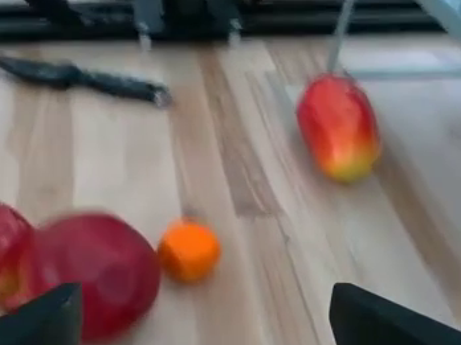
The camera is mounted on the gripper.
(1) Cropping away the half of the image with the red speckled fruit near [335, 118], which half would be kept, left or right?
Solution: Left.
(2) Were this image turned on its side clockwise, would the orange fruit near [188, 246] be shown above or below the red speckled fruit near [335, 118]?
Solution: Above.
